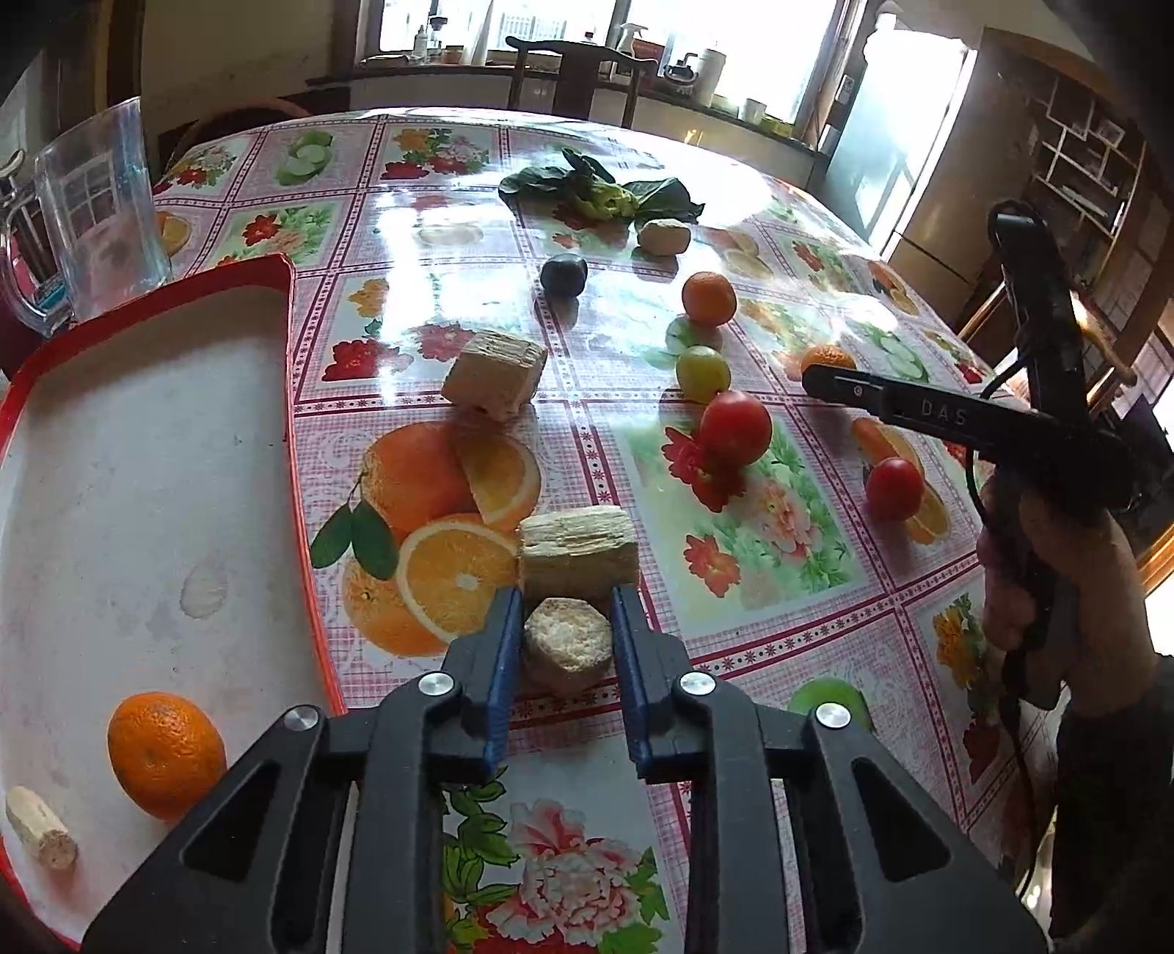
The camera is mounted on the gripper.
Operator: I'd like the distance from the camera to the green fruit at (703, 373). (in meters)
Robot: 0.193
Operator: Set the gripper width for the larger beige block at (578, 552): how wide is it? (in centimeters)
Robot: 3.3
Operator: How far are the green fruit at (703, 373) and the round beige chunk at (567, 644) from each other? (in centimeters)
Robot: 13.7
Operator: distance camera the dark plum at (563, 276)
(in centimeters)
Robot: 22.7
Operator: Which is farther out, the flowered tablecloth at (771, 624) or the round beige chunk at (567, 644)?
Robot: flowered tablecloth
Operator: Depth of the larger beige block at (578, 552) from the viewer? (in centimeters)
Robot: 12.2
